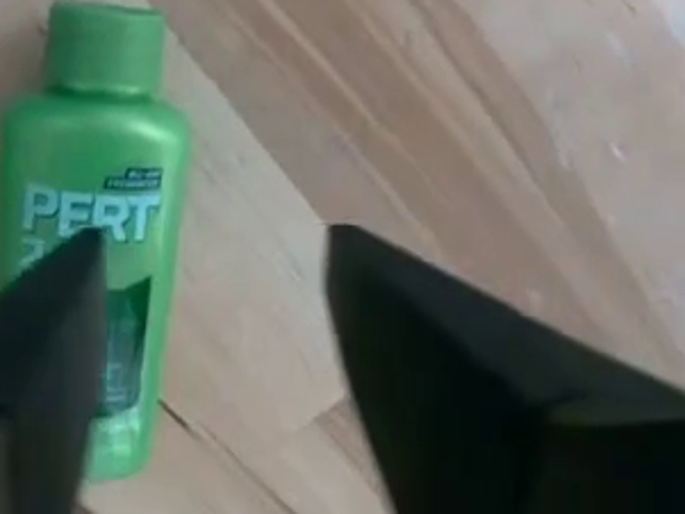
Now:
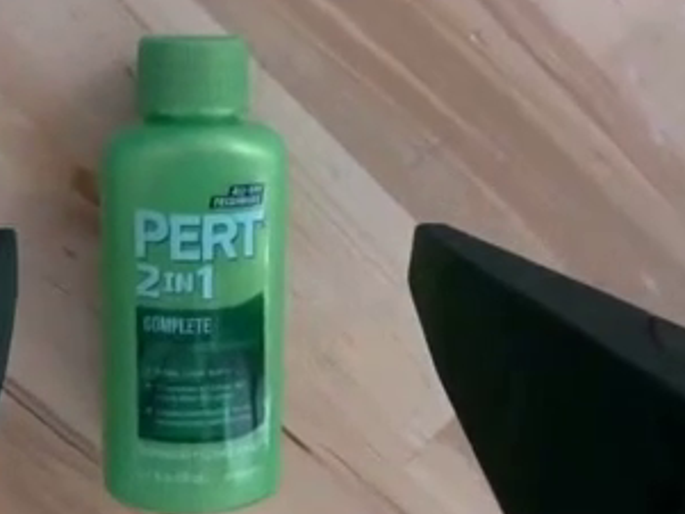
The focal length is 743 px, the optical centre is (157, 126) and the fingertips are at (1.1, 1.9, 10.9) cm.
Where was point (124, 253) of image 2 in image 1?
[11, 224]
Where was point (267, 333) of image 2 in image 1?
[151, 316]
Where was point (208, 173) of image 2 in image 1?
[107, 153]
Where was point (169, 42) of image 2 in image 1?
[86, 10]
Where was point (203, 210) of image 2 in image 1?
[97, 190]
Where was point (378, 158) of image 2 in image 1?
[287, 148]
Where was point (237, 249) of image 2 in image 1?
[128, 232]
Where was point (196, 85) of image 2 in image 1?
[108, 60]
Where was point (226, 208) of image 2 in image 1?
[121, 190]
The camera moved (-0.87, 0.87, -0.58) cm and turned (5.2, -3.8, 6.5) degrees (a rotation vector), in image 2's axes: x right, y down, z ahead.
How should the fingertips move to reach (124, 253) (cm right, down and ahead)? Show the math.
Match in image 1: (11, 224)
Lens distortion: small
Without the rotation = (11, 224) rotated by (-5.2, 3.8, -6.5) degrees = (75, 305)
Shift in y = 305 - 253 = 52 px
Pixels from centre = 305 - 126 = 179 px
Depth = (focal length * move down - pixels from centre * move ahead) / shift = (743 * 0.87 - 179 * (-0.58)) / 52 = (646.41 - (-103.82)) / 52 = 750.23 / 52 = 14.4 cm
Right of the camera = (x - centre x) * depth / focal length = (124 - 157) * 14.4 / 743 = -0.6 cm
Down from the camera = (y - centre y) * depth / focal length = (253 - 126) * 14.4 / 743 = 2.5 cm
Offset = (right, down, depth) - fingertips = (-0.6, 2.5, 14.4) - (1.1, 1.9, 10.9) = (-1.7, 0.6, 3.5) cm
Between the fingers? no
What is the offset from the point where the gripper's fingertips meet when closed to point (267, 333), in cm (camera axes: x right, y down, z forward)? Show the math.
Match in image 1: (151, 316)
Lens distortion: small
Without the rotation = (151, 316) rotated by (-5.2, 3.8, -6.5) degrees = (227, 387)
Shift in y = 387 - 333 = 54 px
Pixels from centre = 387 - 126 = 261 px
Depth = (focal length * move down - pixels from centre * move ahead) / shift = (743 * 0.87 - 261 * (-0.58)) / 54 = (646.41 - (-151.38)) / 54 = 797.79 / 54 = 14.8 cm
Right of the camera = (x - centre x) * depth / focal length = (267 - 157) * 14.8 / 743 = 2.2 cm
Down from the camera = (y - centre y) * depth / focal length = (333 - 126) * 14.8 / 743 = 4.1 cm
Offset = (right, down, depth) - fingertips = (2.2, 4.1, 14.8) - (1.1, 1.9, 10.9) = (1.1, 2.2, 3.9) cm
Between the fingers? no
